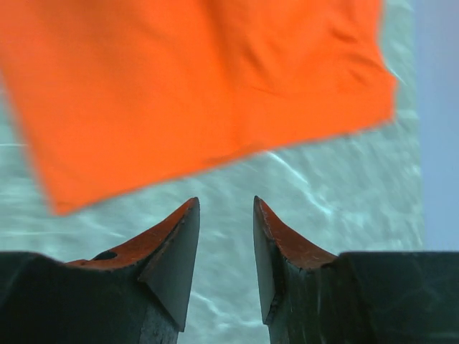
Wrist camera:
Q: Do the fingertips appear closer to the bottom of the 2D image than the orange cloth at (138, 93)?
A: yes
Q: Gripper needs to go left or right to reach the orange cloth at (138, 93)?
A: left
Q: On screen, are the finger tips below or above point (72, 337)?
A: above
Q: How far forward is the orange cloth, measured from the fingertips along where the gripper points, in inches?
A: 4.8
